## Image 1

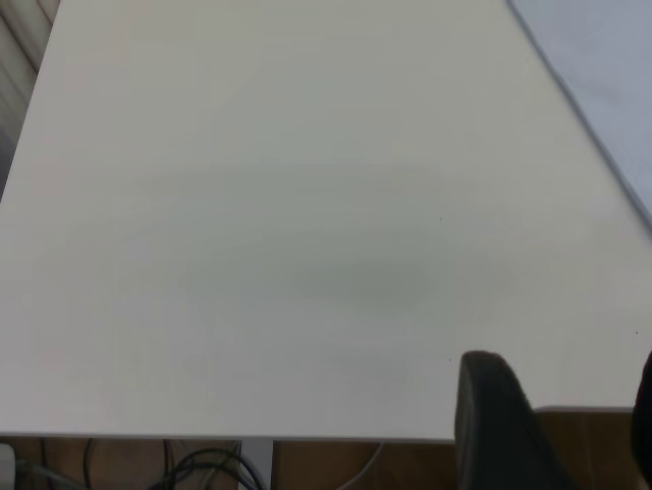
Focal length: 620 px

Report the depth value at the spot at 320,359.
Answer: 47.1 centimeters
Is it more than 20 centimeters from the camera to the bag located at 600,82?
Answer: Yes
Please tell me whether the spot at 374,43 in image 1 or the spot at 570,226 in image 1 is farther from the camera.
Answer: The spot at 374,43 in image 1
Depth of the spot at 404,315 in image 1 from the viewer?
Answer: 48.3 centimeters
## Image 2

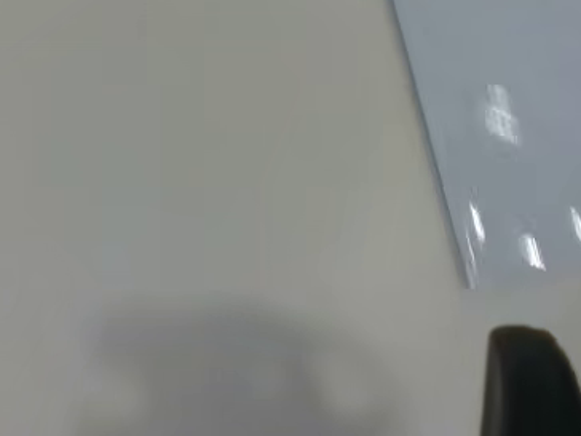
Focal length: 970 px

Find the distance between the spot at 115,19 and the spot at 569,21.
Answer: 27.8 centimeters
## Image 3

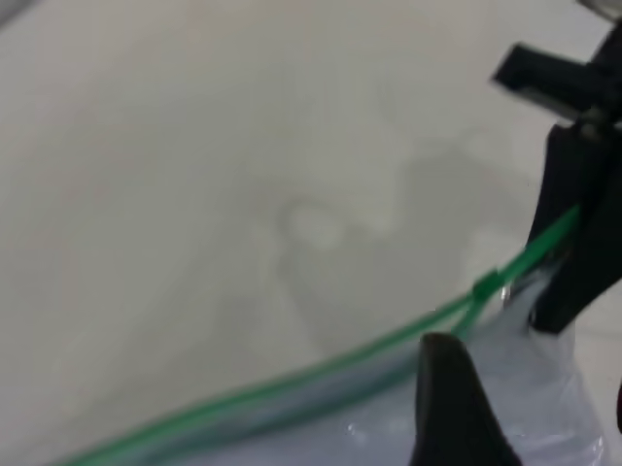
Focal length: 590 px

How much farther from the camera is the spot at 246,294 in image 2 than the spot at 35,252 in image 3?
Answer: 23.1 centimeters
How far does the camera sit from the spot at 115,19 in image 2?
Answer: 59.3 centimeters
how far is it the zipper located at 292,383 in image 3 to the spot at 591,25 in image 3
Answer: 52.1 centimeters
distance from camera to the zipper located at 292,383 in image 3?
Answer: 34.9 centimeters
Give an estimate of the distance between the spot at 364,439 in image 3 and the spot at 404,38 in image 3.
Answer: 35.0 centimeters
